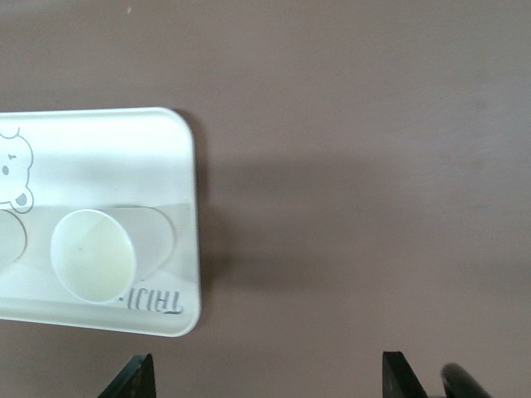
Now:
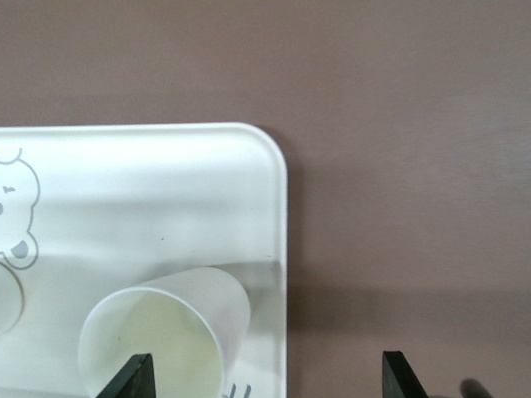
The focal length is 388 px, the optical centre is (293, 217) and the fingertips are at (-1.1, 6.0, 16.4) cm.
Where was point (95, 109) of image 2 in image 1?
[68, 99]
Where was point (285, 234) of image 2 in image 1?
[195, 184]
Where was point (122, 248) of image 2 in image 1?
[90, 197]
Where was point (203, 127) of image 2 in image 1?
[138, 111]
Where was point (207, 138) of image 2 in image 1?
[142, 118]
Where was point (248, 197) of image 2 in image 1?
[169, 159]
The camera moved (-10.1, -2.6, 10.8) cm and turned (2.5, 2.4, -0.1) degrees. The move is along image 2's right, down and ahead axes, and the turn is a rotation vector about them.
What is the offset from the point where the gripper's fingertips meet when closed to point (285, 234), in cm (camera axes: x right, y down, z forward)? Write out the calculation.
Same point in image 1: (195, 184)
Lens distortion: small
With the camera's turn undone = (195, 184) rotated by (-2.5, -2.4, 0.1) degrees = (178, 201)
Shift in x = 178 − 285 = -107 px
Pixels from centre = 178 − 293 = -115 px
Depth = (focal length × move right − pixels from centre × move ahead) ÷ shift = (388 × (-10.1) − (-115) × 10.8) ÷ (-107) = (-3918.8 − (-1242)) ÷ (-107) = -2676.8 ÷ (-107) = 25.0 cm
Right of the camera = (x − centre x) × depth ÷ focal length = (285 − 293) × 25.0 ÷ 388 = -0.5 cm
Down from the camera = (y − centre y) × depth ÷ focal length = (234 − 217) × 25.0 ÷ 388 = 1.1 cm
Offset = (right, down, depth) − fingertips = (-0.5, 1.1, 25.0) − (-1.1, 6.0, 16.4) = (0.6, -4.9, 8.6) cm
Between the fingers? no
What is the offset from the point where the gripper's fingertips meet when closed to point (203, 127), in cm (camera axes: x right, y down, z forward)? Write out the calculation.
Same point in image 1: (138, 111)
Lens distortion: small
With the camera's turn undone = (138, 111) rotated by (-2.5, -2.4, 0.1) degrees = (121, 127)
Shift in x = 121 − 203 = -82 px
Pixels from centre = 121 − 293 = -172 px
Depth = (focal length × move right − pixels from centre × move ahead) ÷ shift = (388 × (-10.1) − (-172) × 10.8) ÷ (-82) = (-3918.8 − (-1857.6)) ÷ (-82) = -2061.2 ÷ (-82) = 25.1 cm
Right of the camera = (x − centre x) × depth ÷ focal length = (203 − 293) × 25.1 ÷ 388 = -5.8 cm
Down from the camera = (y − centre y) × depth ÷ focal length = (127 − 217) × 25.1 ÷ 388 = -5.8 cm
Offset = (right, down, depth) − fingertips = (-5.8, -5.8, 25.1) − (-1.1, 6.0, 16.4) = (-4.7, -11.8, 8.7) cm
Between the fingers? no
